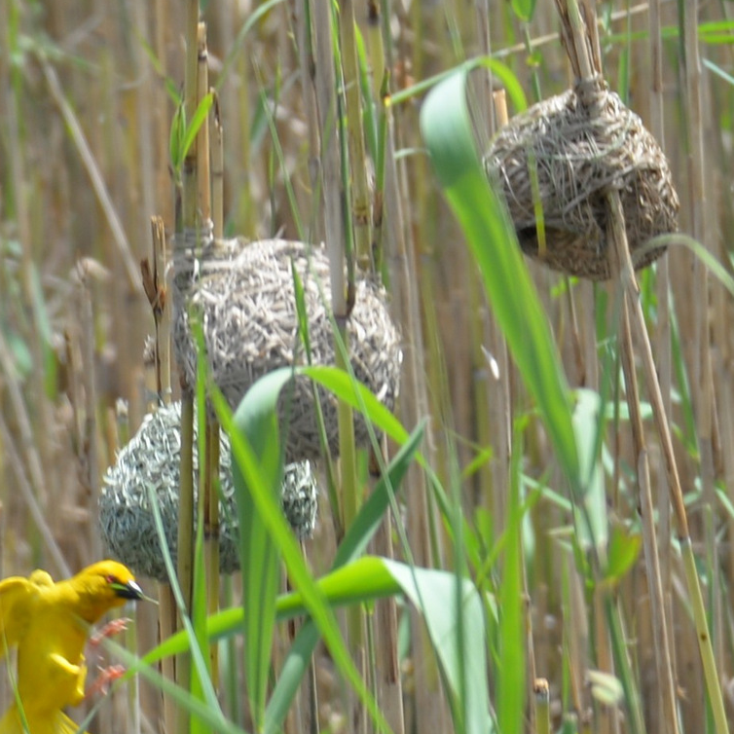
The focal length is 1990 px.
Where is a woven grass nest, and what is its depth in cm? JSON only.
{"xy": [274, 335], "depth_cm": 105.1}
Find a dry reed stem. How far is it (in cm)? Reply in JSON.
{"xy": [394, 715], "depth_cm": 111.9}
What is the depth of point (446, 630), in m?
0.83
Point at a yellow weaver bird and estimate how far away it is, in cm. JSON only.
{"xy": [38, 672], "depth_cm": 138.7}
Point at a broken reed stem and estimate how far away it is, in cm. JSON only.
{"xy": [209, 465], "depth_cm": 101.8}
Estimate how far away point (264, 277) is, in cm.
106.6
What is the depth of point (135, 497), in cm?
113.2
